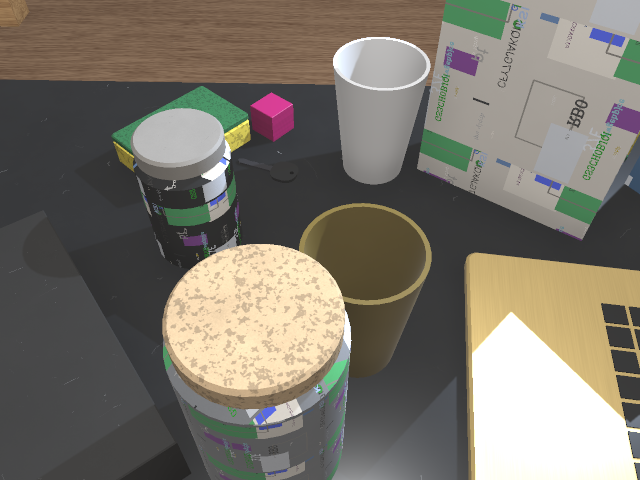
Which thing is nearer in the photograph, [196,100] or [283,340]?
[283,340]

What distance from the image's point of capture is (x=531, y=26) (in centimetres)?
38.1

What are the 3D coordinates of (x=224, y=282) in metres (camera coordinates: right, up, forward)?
(-0.042, -0.019, 0.256)

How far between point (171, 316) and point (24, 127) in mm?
415

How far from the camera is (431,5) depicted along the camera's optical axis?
7.936 feet

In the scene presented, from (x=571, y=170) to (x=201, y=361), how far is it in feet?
1.066

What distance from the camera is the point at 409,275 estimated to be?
14.05 inches

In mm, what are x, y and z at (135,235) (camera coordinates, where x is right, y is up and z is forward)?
(-150, 4, 470)

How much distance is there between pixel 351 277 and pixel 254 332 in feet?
0.527

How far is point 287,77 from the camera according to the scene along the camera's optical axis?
6.784ft

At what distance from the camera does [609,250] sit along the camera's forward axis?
18.15 inches

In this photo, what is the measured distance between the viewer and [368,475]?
1.132 feet

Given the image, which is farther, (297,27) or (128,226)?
(297,27)

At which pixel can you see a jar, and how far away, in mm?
(260,363), 230 mm

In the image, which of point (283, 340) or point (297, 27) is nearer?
point (283, 340)

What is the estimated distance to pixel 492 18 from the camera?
1.289 feet

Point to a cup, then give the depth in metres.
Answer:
(377, 110), 0.440 metres

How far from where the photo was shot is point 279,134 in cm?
54.9

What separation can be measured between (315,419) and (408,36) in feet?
7.260
